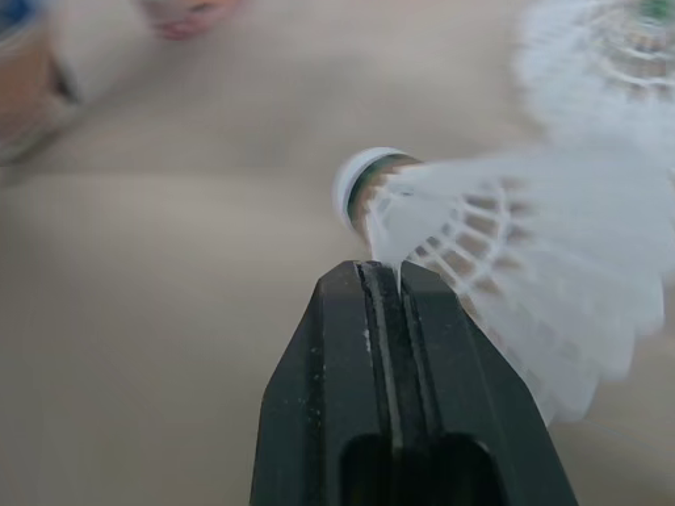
farther item, the point at <510, 88> vs the point at <268, 391> = point at <510, 88>
depth at the point at <537, 129> (centimetres) = 16.9
the point at <373, 301> distance from lens (centimetres) = 7.6
more distant: the point at <176, 45> or the point at <415, 373> = point at <176, 45>
the point at <340, 385> depth from viewpoint (centimetres) = 6.1
Euclidean the point at <537, 129>–the point at <415, 373> (centimetres) = 13.2
range the point at <176, 45> to the point at <373, 301> (centimetres) = 30.3
